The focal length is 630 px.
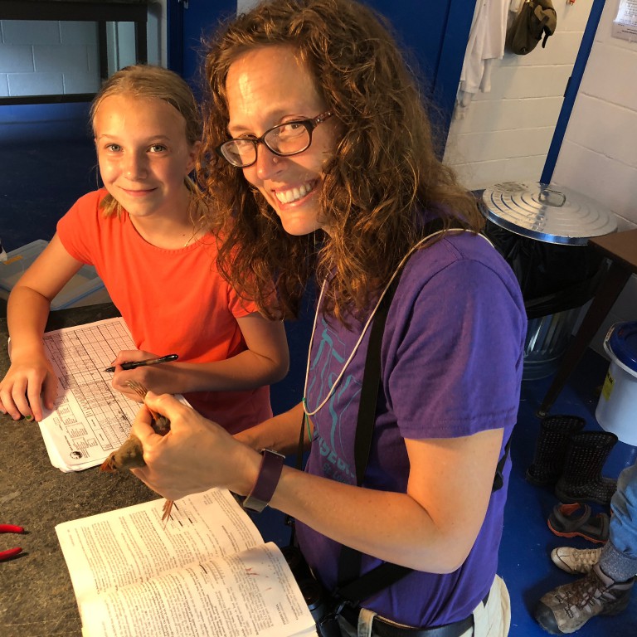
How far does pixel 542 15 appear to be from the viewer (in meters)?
3.75

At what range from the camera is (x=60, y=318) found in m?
1.50

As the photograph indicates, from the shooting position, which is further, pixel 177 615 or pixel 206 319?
pixel 206 319

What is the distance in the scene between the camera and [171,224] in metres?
1.41

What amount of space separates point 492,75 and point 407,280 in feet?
12.3

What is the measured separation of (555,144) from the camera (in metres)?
4.72

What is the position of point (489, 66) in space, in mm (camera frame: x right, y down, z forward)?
(1052, -1547, 3883)

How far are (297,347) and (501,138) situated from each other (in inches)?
95.7

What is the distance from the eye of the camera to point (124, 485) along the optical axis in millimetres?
1040

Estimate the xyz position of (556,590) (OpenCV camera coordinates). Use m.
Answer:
(0.73, 0.83, 1.93)

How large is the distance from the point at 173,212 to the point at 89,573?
78 cm

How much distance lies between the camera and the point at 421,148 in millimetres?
844

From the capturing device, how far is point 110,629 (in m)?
0.80

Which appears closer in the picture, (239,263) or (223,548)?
(223,548)

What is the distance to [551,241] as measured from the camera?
2.46m

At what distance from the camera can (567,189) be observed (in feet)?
9.34

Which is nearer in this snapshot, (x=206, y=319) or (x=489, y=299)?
(x=489, y=299)

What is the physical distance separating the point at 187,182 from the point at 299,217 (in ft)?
2.13

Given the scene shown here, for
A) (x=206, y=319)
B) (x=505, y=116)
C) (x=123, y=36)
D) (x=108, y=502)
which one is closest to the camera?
(x=108, y=502)

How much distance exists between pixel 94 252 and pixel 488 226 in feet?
6.11

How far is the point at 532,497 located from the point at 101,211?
1811mm

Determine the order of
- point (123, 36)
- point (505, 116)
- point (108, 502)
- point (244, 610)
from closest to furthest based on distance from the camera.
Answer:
point (244, 610), point (108, 502), point (505, 116), point (123, 36)

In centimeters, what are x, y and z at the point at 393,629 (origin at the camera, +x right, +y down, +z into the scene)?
(11, 47, 96)
